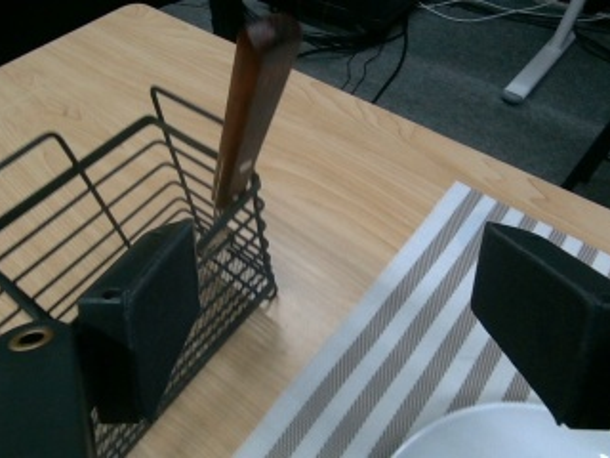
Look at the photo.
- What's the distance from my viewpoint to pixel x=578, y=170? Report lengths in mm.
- 806 millimeters
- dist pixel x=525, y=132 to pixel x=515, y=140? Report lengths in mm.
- 51 millimeters
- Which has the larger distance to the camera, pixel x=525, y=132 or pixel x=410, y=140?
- Pixel x=525, y=132
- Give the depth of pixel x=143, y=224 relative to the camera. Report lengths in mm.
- 335 millimeters
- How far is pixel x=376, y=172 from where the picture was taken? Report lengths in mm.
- 366 millimeters
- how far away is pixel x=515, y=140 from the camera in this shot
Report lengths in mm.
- 1282 millimeters
